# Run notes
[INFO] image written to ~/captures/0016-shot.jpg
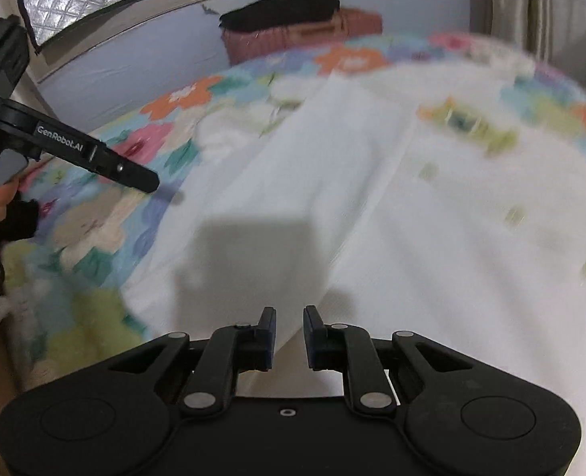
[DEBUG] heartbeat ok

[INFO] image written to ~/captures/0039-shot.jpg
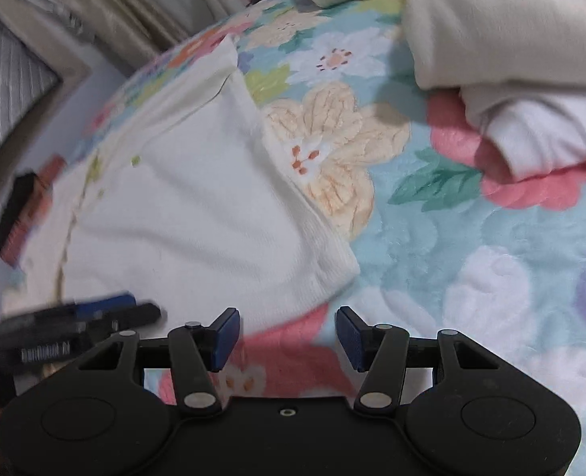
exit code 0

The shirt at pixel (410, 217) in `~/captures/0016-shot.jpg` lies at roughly 25.7 cm from the camera.
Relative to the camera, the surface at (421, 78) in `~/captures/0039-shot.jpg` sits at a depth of 18.8 cm.
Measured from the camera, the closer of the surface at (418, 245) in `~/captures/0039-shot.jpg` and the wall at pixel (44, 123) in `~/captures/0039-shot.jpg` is the surface at (418, 245) in `~/captures/0039-shot.jpg`.
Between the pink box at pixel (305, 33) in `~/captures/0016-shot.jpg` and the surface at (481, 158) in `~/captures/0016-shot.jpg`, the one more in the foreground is the surface at (481, 158) in `~/captures/0016-shot.jpg`.
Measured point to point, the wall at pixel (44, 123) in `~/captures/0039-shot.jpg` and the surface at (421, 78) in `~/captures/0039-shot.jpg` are 152.4 cm apart.
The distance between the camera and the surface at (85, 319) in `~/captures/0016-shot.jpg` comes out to 26.7 cm.
